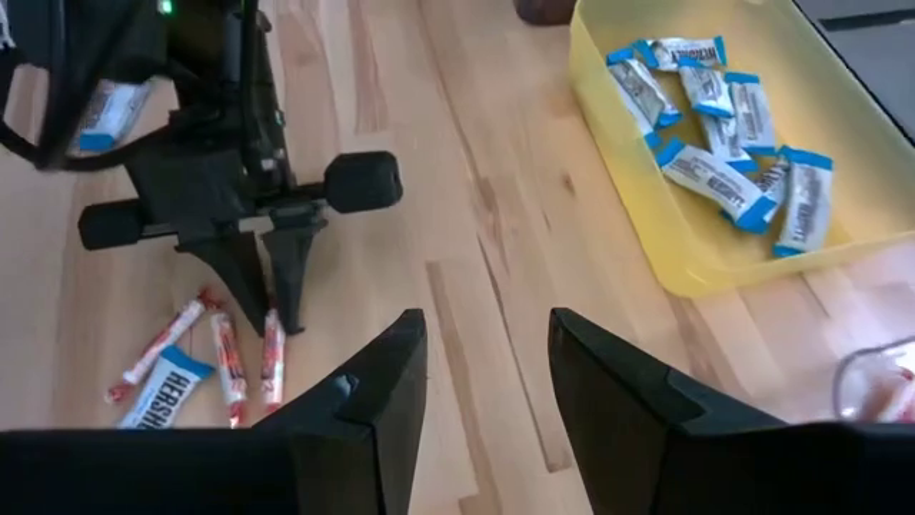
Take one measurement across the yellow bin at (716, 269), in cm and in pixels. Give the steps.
Real size ≈ 19.3 cm
Edges: (610, 170), (853, 77)
Apparent size = √((853 − 610)² + (170 − 77)²) = 260 px
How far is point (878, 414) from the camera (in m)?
0.295
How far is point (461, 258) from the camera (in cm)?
34.3
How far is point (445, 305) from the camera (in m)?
0.327
